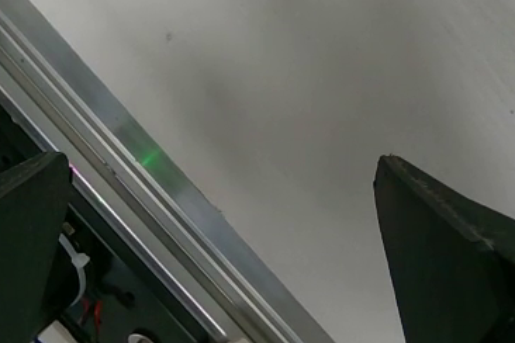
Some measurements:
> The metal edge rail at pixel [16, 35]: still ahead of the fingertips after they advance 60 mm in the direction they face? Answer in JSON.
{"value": true}
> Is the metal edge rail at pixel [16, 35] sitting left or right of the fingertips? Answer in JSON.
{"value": "left"}
